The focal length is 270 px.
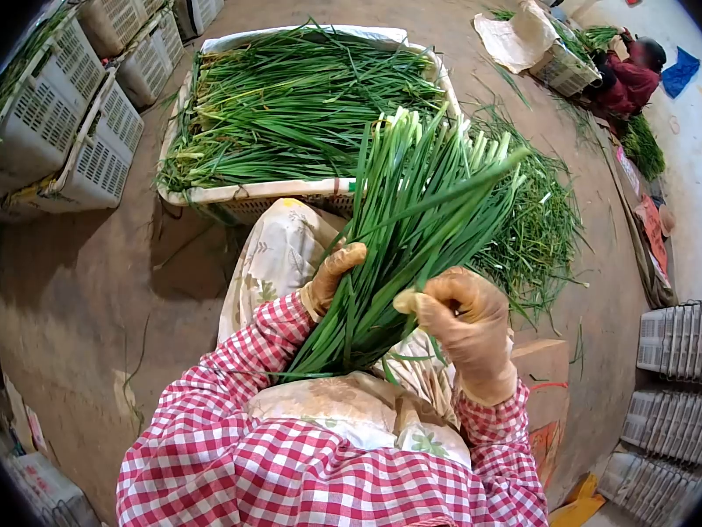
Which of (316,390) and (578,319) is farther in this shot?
(578,319)

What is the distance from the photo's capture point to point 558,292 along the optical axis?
0.897m

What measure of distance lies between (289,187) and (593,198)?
5.205ft

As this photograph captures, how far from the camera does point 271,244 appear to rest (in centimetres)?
39.0

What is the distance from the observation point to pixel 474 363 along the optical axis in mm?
190

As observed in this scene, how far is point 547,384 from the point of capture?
55.7 centimetres

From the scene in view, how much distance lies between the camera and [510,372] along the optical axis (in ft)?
0.676

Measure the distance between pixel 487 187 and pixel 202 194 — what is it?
1.542ft

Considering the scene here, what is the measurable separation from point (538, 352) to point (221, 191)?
85.3 cm

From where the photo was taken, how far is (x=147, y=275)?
73.1 cm

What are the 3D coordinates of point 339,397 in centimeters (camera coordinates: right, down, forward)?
(-1.3, 14.0, 25.7)

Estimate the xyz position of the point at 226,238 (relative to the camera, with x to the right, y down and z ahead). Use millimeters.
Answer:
(-394, -79, 782)

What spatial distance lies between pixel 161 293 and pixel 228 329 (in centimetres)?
51.0

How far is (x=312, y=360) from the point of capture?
0.280m

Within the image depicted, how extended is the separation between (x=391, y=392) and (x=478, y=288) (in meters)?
0.169

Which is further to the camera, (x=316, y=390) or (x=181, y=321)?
(x=181, y=321)

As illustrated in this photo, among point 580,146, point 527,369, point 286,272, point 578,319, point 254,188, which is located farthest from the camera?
point 580,146

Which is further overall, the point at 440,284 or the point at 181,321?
the point at 181,321

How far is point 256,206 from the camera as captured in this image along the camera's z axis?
1.889 ft

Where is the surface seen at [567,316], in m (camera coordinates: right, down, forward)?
(0.962, 0.234, 0.896)

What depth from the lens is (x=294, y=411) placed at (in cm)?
23.0

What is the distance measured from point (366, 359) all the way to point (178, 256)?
75.1cm

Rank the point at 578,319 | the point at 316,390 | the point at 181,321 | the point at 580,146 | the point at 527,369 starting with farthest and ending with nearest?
the point at 580,146 → the point at 578,319 → the point at 181,321 → the point at 527,369 → the point at 316,390
